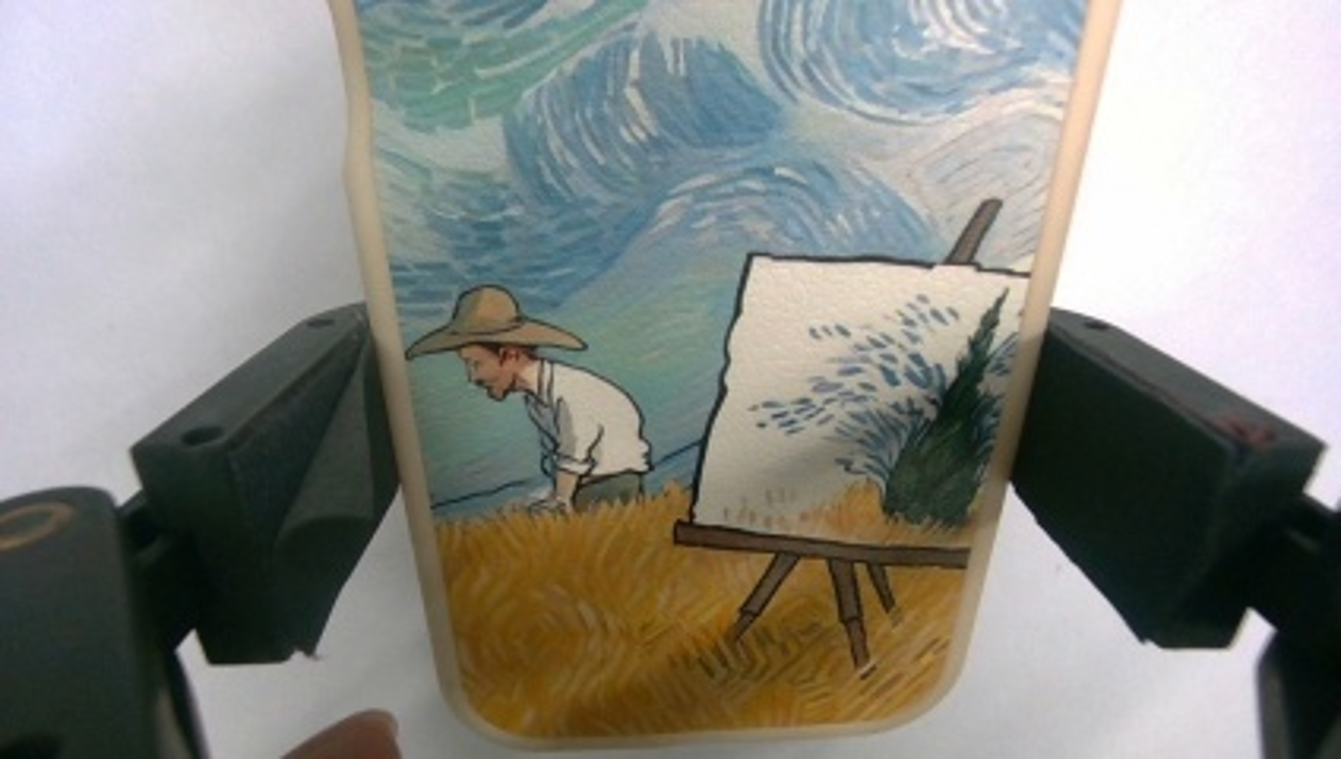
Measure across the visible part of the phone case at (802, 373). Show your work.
Actual size ≈ 7.3 cm
Endpoints: (384, 373), (1029, 373)
Size in pixels = 1029 − 384 = 645 px
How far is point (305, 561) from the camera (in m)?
0.07
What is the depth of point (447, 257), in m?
0.07
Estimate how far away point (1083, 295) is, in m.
0.18
